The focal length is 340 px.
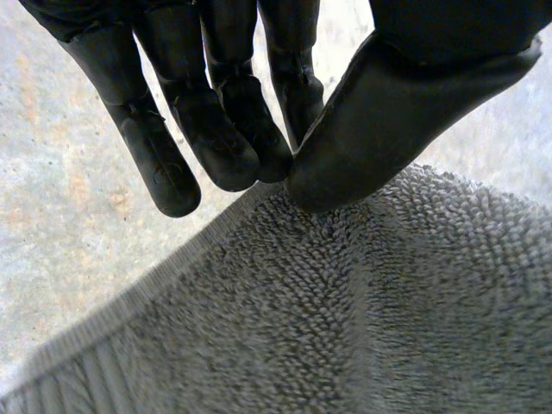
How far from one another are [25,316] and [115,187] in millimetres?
227

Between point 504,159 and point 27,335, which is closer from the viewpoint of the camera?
point 27,335

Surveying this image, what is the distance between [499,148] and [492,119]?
0.07 metres

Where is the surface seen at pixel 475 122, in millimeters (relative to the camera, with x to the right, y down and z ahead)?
(464, -205, 784)

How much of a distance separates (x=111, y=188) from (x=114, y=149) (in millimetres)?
64

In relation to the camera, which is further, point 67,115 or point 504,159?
point 504,159

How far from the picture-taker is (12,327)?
0.48m

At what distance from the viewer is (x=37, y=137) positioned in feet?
1.72

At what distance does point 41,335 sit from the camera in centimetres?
49.3

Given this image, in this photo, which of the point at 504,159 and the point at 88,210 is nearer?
the point at 88,210

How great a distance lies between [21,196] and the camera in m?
0.51

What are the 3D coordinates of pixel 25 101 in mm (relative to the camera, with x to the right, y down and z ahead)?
(-393, -170, 524)

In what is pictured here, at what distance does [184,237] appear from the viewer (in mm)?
566

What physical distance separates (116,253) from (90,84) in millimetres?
279

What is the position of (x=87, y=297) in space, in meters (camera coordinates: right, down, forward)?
(-0.290, 0.134, 0.515)

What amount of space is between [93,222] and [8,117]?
205 mm

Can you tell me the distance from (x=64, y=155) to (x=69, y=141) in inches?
0.99

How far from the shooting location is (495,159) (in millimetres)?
788

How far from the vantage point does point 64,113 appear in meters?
0.54

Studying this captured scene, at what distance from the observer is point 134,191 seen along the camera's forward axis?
0.55 m

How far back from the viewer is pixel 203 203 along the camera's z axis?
582 mm
